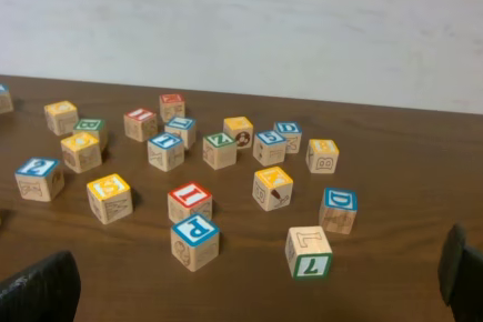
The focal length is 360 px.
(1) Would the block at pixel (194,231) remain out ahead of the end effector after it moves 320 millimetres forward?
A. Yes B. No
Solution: B.
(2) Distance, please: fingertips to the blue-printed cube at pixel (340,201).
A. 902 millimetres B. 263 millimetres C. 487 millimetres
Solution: B.
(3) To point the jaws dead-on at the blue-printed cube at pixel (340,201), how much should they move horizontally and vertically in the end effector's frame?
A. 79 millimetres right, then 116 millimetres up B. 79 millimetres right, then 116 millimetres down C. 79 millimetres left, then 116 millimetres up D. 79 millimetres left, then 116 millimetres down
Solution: B.
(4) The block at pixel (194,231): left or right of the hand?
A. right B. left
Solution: B.
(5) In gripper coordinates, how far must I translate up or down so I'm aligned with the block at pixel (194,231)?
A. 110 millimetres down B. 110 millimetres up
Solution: A.
